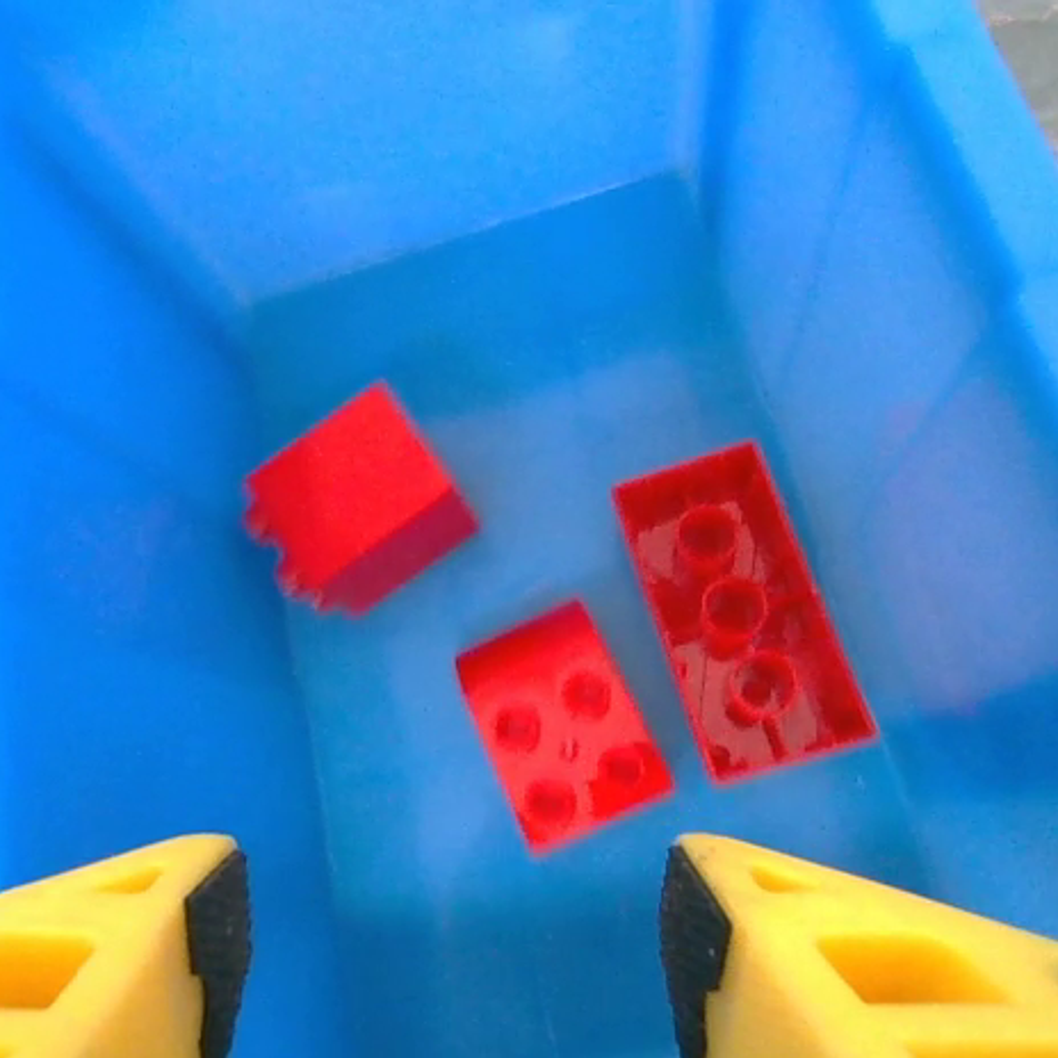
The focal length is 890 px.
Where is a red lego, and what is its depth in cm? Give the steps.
Pixel: (359, 507)
Opposite edges: (280, 561), (430, 453)
Apparent size = sqrt((430 - 280)**2 + (561 - 453)**2) = 185 px
True size ~ 4.1 cm
Depth = focal length * true size / apparent size = 890 * 4.1 / 185 = 19.7 cm
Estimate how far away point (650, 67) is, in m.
0.20
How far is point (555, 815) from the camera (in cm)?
18.0
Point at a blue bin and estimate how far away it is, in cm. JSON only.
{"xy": [60, 256], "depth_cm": 16.0}
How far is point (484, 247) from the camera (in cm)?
23.8
